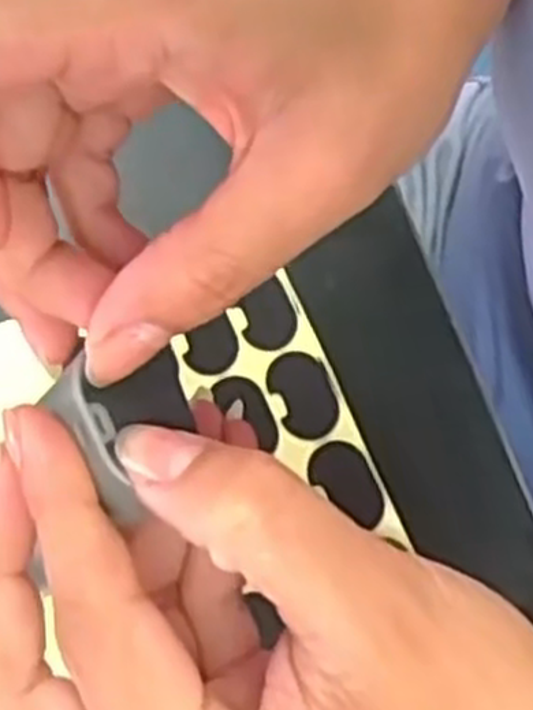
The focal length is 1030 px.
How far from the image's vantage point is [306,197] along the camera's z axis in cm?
18.3

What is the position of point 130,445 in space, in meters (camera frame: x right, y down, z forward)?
(-0.026, 0.016, 0.195)

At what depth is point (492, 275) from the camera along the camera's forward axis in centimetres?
39.4

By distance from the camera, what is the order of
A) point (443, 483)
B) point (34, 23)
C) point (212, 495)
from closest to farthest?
point (34, 23) < point (212, 495) < point (443, 483)

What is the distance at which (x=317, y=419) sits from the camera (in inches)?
13.79

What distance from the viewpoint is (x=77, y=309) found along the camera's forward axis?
0.198 meters

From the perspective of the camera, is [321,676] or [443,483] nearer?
[321,676]

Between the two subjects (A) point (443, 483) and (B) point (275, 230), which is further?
(A) point (443, 483)

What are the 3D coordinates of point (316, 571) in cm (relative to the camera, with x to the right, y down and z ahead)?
(0.8, 3.5, 18.0)

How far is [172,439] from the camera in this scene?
0.194 m

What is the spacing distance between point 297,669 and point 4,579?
0.057m

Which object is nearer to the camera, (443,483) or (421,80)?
(421,80)

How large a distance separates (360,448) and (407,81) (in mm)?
185

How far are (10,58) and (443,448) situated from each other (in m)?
0.235

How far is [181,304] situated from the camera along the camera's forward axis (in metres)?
0.189

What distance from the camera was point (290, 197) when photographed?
0.598 ft

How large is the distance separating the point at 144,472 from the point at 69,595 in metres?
0.025

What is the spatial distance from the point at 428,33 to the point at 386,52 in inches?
0.45

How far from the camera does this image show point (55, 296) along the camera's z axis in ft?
0.644

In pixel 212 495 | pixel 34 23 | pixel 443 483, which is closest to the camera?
pixel 34 23

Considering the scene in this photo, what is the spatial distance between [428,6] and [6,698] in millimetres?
146

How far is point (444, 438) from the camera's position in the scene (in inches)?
14.13

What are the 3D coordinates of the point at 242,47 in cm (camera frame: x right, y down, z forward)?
(-0.4, -5.2, 16.8)
